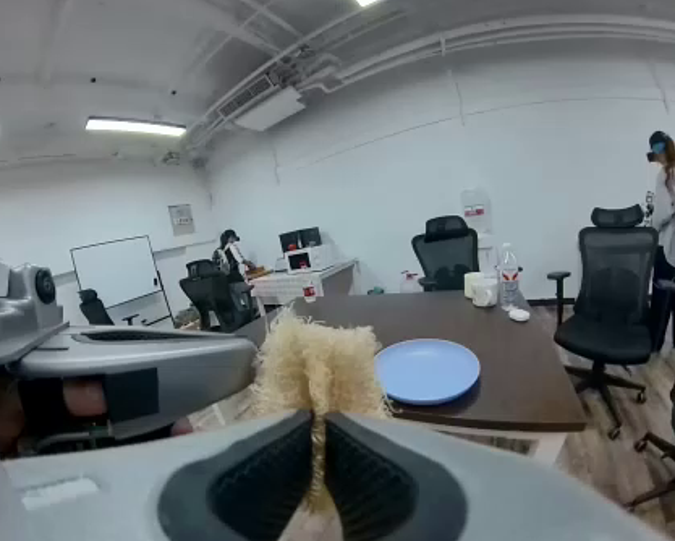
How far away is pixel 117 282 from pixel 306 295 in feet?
11.68

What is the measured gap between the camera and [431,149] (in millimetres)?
3018

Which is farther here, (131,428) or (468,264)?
(468,264)

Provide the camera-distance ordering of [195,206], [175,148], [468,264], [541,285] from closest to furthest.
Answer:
[468,264] → [541,285] → [175,148] → [195,206]

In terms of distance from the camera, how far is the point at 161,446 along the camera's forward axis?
0.172ft

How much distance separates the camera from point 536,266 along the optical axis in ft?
8.52

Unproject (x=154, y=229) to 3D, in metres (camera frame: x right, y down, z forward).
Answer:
(-3.345, -0.822, 3.822)

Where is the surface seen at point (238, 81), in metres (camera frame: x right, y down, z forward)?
(-1.347, -2.753, 2.927)

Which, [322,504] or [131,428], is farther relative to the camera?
[322,504]

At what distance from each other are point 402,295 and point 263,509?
125.2 cm

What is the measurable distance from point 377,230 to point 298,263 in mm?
1267

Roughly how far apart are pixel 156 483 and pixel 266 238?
459.7 centimetres

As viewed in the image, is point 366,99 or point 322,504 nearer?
point 322,504

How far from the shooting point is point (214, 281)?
7.600 ft

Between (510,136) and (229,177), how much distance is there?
15.820 feet

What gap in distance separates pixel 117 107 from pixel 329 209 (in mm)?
3427

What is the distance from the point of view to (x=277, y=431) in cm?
8.1

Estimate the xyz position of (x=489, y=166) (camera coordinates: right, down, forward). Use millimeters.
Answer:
(1878, -1295, 2721)

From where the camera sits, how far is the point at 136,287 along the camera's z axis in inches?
129.05

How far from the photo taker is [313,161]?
3775 millimetres

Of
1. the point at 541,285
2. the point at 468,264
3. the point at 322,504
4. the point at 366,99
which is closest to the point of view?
the point at 322,504

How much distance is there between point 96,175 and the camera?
2849 mm

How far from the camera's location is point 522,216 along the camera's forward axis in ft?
8.55
